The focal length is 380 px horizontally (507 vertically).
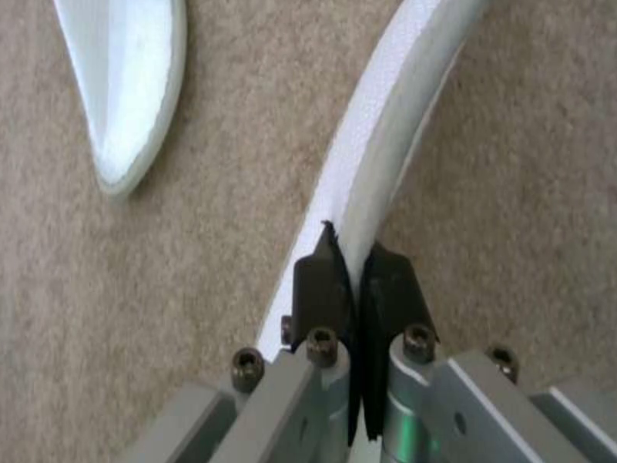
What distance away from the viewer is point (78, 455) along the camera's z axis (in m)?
0.276

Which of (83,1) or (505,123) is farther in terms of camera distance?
(83,1)

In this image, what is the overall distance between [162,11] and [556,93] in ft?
0.805

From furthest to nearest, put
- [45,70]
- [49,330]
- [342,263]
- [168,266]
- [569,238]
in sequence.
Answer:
[45,70] → [49,330] → [168,266] → [569,238] → [342,263]

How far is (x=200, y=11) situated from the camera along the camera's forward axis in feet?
0.898

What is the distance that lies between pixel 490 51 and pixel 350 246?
100 mm

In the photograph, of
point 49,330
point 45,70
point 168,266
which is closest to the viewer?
point 168,266

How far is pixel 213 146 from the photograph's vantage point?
245 millimetres

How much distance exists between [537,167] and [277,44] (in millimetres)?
151

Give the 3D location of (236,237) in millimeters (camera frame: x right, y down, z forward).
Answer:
(-43, 3, 222)

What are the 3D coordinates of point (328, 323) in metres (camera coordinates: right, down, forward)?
(0.005, 0.017, 0.094)

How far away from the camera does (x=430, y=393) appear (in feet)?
0.267

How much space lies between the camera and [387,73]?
11.2cm

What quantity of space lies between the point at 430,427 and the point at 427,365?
0.034 ft

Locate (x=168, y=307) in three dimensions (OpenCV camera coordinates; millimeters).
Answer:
(-92, 38, 246)

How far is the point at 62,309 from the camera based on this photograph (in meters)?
0.320

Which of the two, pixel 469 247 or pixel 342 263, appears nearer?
pixel 342 263

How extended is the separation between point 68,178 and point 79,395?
5.93 inches

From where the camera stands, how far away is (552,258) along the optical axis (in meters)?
0.136

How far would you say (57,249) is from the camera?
1.113ft

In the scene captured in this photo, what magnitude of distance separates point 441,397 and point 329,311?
0.031 meters

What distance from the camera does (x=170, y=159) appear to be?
10.51 inches

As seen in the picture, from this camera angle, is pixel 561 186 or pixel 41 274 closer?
pixel 561 186
